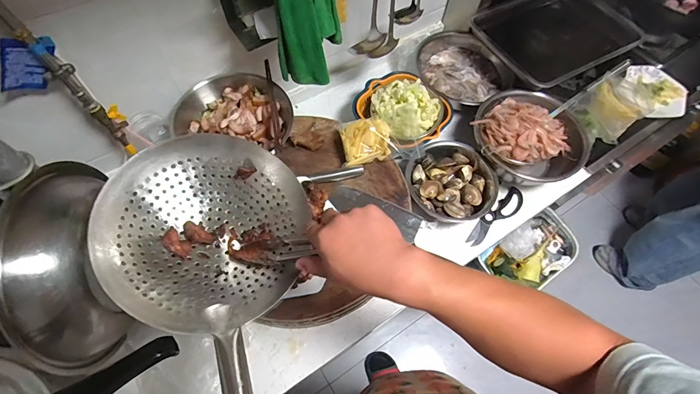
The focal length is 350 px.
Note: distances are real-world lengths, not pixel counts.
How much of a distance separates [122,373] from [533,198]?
0.85 m

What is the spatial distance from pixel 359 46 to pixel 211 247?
1.770ft

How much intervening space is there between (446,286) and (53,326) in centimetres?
53.4

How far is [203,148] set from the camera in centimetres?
53.9

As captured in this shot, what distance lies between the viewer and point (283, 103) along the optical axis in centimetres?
75.4

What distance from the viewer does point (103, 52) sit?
1.995 ft

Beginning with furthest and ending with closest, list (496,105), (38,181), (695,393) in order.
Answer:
(496,105), (38,181), (695,393)

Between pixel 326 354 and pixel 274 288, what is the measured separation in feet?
0.87

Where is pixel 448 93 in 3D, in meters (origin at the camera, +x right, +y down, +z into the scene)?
(0.264, -0.277, 0.935)

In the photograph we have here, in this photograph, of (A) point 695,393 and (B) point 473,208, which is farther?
(B) point 473,208

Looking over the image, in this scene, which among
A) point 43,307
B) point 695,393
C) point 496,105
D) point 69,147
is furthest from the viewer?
point 496,105

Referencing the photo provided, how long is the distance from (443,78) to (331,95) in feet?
1.01

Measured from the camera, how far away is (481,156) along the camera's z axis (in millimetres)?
787

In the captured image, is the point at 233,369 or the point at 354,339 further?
the point at 354,339

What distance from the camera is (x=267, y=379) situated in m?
0.65

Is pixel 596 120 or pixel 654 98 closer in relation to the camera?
pixel 596 120

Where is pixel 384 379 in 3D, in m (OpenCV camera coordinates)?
(0.073, 0.384, 0.734)

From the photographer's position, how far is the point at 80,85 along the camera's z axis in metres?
0.59

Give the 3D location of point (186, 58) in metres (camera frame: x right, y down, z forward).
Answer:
(-0.326, -0.275, 0.698)

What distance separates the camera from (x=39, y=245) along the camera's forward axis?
465 millimetres

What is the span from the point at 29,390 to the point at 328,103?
80.4 cm

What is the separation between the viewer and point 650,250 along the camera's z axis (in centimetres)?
140.8

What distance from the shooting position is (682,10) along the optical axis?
0.96 m
